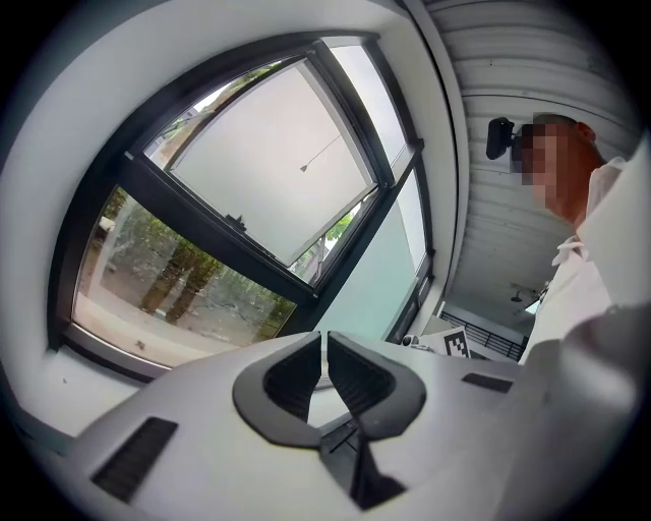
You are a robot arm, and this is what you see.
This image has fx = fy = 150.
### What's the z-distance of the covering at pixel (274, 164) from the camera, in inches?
approximately 25.3 in

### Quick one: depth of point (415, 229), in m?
approximately 1.654 m

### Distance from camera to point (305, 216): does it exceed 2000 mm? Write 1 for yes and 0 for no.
0

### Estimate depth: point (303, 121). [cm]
approximately 58.3 cm

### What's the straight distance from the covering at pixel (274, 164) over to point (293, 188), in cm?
approximately 15.5 cm

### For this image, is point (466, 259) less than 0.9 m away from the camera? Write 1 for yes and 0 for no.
0

